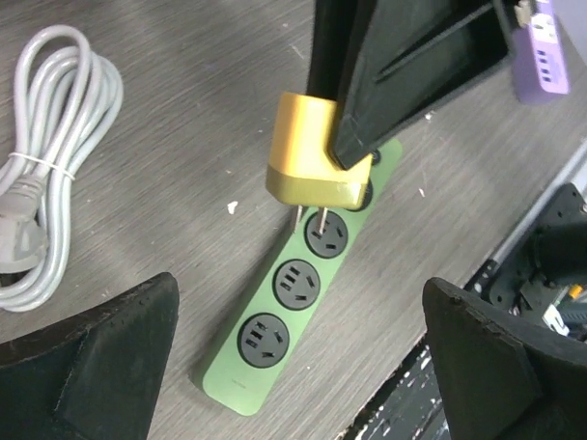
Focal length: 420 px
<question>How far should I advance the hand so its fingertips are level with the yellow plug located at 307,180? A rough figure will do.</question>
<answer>approx. 44 millimeters</answer>
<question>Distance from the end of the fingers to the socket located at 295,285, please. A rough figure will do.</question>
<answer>approx. 146 millimeters</answer>
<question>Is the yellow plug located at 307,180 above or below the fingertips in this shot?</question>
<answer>above</answer>
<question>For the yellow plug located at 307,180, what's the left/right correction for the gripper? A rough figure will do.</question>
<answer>3 millimeters right</answer>
